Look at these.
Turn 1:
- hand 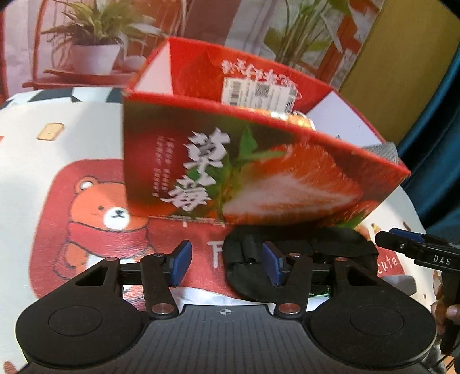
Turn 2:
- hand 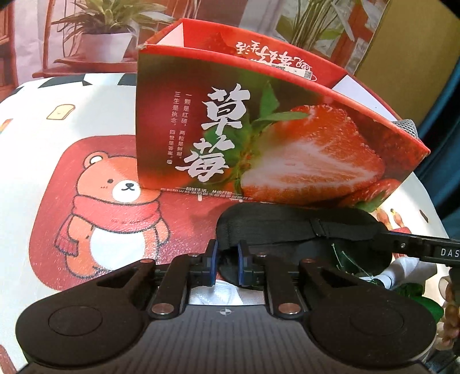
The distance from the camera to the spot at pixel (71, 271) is 12.5 cm.
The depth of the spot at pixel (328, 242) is 18.6 cm.
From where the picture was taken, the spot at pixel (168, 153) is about 15.8 cm away.
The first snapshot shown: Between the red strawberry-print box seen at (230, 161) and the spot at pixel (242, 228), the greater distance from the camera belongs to the spot at pixel (242, 228).
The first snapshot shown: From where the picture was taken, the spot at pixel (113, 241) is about 17.6 cm away.
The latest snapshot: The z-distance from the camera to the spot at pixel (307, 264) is 9.0 cm.
